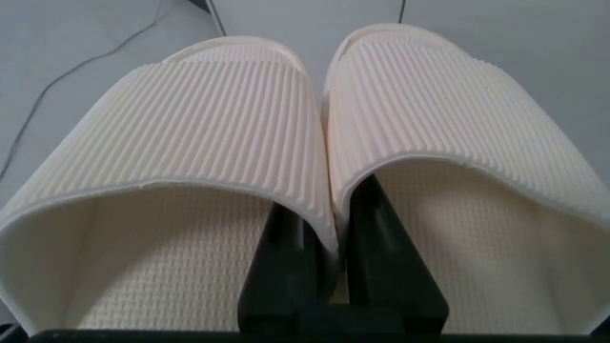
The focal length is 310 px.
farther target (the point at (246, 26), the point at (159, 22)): The point at (159, 22).
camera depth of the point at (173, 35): 1.102 metres.
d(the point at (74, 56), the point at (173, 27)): 0.382 metres.
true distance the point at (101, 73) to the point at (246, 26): 0.933 metres.
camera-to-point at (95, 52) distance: 1.117 metres.
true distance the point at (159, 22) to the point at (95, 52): 0.255 metres.
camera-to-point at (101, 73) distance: 1.075 metres.
